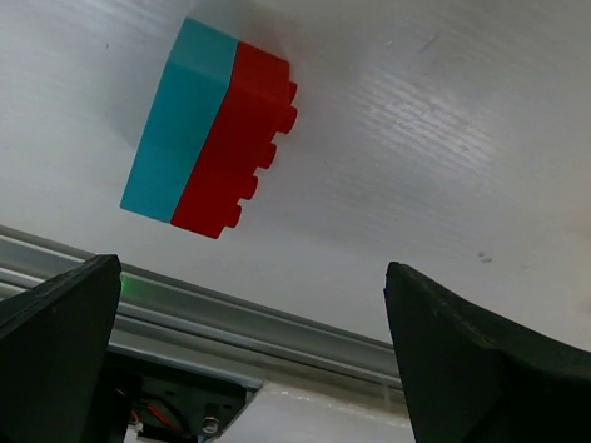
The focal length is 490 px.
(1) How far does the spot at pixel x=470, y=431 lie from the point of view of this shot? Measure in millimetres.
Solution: I'd say 87 millimetres.
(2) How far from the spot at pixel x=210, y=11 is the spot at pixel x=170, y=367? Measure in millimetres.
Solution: It comes to 228 millimetres.
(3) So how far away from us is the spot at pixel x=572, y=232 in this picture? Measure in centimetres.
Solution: Depth: 23 centimetres.
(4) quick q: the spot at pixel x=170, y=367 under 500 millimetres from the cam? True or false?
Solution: True
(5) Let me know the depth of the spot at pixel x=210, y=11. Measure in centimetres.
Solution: Its depth is about 16 centimetres.
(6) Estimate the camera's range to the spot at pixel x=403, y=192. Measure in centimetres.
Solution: Estimated at 21 centimetres.
